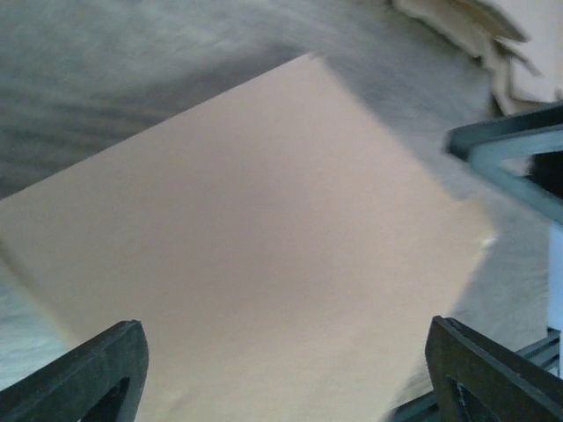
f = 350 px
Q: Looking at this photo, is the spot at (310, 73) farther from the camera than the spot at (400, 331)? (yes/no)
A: Yes
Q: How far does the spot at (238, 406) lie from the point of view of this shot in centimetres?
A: 12.5
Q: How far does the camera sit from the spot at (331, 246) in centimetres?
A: 16.8
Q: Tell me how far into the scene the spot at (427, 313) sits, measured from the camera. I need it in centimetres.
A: 16.5
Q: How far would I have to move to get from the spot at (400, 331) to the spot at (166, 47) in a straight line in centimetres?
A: 19.6
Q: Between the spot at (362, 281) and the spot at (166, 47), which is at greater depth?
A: spot at (166, 47)
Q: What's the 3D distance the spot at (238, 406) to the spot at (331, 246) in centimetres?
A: 8.0
